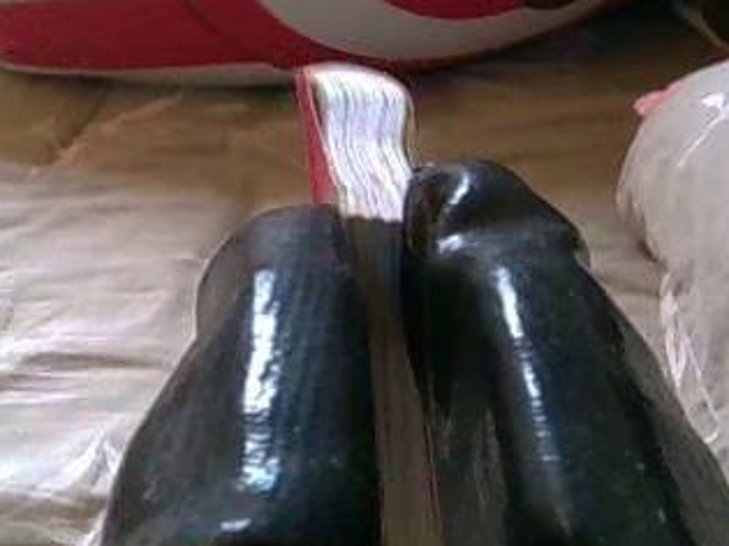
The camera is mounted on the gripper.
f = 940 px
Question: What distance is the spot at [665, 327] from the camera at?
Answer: About 48.5 centimetres from the camera.

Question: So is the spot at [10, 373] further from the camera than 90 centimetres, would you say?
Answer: No.

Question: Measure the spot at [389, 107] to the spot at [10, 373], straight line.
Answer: Looks like 42.9 centimetres.

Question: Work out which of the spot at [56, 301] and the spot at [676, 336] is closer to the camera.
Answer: It looks like the spot at [676, 336] is nearer.

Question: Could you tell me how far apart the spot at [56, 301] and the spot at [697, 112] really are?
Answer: Close to 38.6 centimetres.

